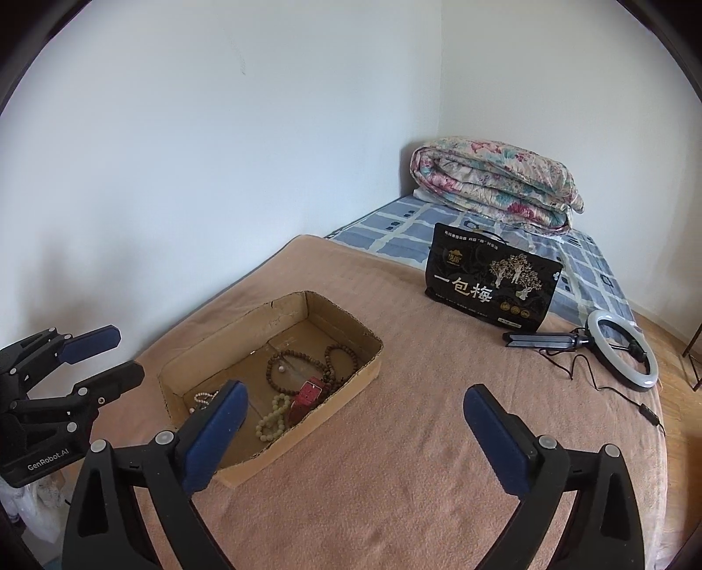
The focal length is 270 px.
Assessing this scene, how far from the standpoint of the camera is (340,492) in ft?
0.781

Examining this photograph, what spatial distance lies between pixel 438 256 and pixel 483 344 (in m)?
0.174

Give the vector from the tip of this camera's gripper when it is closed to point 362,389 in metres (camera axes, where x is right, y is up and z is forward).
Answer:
(0.010, -0.075, 0.212)

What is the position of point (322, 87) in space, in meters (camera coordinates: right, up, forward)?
(-0.078, 0.542, 0.507)

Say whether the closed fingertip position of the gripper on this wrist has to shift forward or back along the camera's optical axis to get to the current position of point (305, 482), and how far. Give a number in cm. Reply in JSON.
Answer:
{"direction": "forward", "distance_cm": 11.6}

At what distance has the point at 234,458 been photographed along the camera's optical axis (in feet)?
0.833

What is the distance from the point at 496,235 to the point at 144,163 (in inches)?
39.26

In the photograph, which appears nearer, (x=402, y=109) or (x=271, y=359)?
(x=271, y=359)

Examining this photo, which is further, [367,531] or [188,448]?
[367,531]

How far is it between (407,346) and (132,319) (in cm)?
47.4

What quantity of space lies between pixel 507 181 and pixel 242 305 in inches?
40.19

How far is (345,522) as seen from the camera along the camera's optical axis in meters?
0.210

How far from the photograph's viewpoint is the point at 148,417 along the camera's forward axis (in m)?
0.280

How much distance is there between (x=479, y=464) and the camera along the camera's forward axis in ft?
0.839

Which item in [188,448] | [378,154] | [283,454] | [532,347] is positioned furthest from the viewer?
[378,154]

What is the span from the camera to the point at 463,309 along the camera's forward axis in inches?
18.95

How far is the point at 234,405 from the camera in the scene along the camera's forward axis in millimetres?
96

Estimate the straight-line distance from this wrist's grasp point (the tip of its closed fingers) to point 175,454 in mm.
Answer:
89

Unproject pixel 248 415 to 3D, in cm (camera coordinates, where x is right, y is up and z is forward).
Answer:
(-13.2, -13.9, 30.3)

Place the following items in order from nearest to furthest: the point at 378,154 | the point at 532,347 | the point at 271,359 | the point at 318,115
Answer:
the point at 271,359
the point at 532,347
the point at 318,115
the point at 378,154

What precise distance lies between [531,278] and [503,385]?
7.23 inches

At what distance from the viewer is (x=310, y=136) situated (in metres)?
0.563

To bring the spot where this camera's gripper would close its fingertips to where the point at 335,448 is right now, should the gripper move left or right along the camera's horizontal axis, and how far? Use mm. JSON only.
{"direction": "left", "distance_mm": 22}

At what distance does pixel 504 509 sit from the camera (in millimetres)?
202

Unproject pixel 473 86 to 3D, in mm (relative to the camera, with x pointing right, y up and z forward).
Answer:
(650, 1186, 996)

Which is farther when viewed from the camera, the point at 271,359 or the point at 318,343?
the point at 318,343

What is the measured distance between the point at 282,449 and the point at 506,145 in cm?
120.5
